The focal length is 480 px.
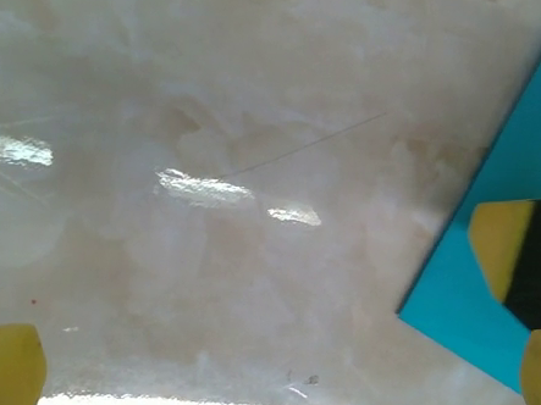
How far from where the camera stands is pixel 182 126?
16.5 cm

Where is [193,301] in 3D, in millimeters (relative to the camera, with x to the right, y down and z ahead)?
(-27, 35, 173)

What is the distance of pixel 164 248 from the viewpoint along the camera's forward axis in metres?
0.168

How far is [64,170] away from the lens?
15.5 centimetres

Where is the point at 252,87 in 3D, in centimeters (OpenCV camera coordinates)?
(-0.7, -4.2, 17.1)

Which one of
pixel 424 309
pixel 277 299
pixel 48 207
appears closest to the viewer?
pixel 48 207

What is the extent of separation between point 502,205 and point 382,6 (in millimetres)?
90

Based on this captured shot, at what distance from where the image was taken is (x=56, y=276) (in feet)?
0.517

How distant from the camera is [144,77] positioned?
160mm

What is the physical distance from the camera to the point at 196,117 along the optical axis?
0.166 m

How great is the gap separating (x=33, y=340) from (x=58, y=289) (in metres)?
0.068

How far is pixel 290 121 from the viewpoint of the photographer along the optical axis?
177 mm

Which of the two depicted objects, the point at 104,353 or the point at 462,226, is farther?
the point at 462,226

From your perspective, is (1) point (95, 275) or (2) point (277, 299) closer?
(1) point (95, 275)

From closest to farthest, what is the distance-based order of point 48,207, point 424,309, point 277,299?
point 48,207
point 277,299
point 424,309

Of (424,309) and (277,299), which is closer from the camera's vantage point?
(277,299)

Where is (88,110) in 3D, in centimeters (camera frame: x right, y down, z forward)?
(-5.9, -3.0, 15.6)

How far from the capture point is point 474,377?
0.706 ft

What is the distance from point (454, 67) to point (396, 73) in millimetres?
29

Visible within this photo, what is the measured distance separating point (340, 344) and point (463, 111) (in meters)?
0.110

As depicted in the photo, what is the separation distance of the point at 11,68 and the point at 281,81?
89 mm

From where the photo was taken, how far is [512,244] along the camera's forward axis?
0.145 metres

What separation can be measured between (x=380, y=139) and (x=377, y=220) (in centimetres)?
3.2
